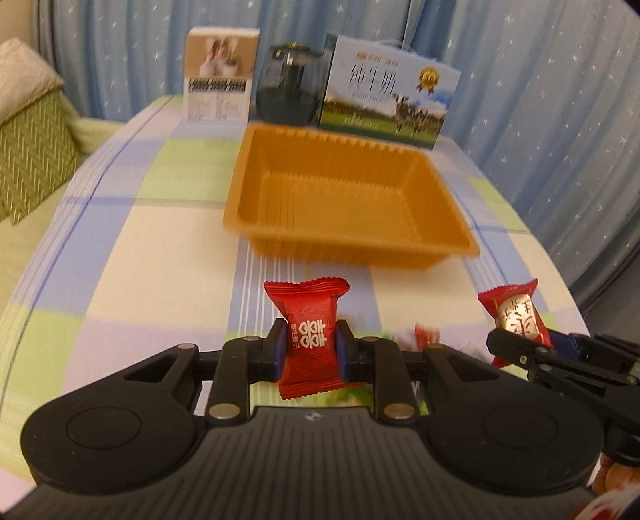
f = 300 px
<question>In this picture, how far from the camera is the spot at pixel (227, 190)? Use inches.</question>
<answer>15.4</answer>
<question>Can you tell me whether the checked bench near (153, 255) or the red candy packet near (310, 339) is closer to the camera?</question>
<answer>red candy packet</answer>
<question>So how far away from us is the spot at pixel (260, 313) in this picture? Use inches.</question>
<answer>10.9</answer>
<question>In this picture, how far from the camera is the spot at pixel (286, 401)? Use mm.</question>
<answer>220</answer>
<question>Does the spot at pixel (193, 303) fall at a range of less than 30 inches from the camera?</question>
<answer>yes</answer>
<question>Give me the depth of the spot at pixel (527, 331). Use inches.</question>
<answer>6.5</answer>
